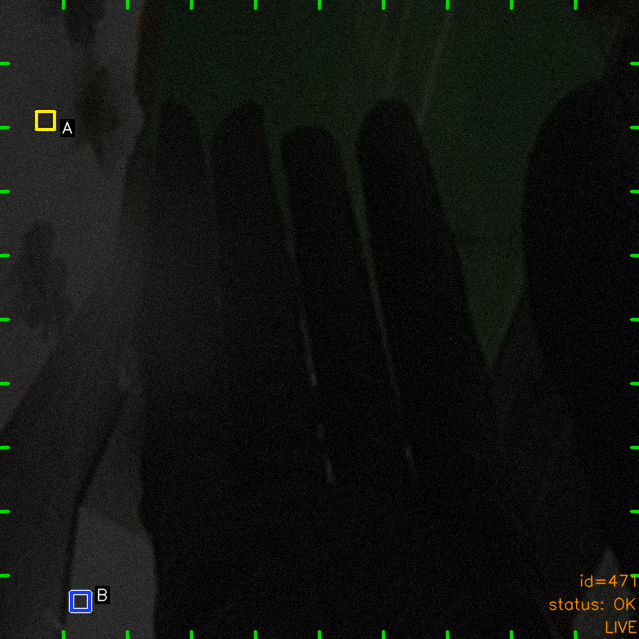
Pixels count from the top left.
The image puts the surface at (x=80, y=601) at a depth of 2.7 m.
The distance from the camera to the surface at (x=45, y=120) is 0.3 m.
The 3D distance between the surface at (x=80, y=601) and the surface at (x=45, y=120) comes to 2.9 m.
